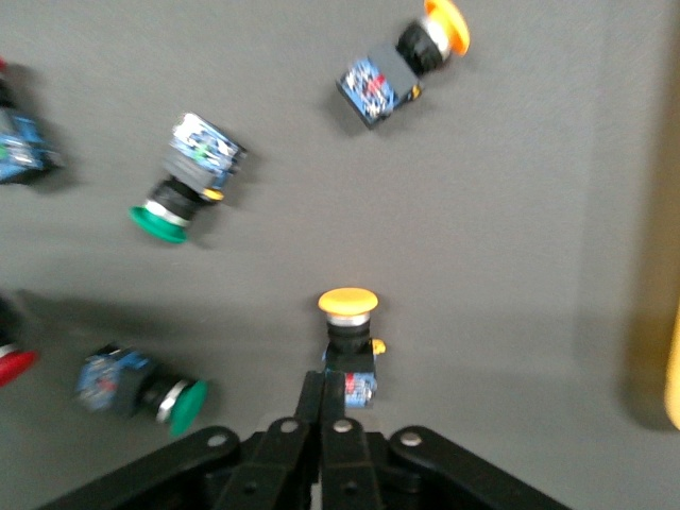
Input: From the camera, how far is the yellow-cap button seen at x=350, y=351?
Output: About 27.1 cm from the camera.
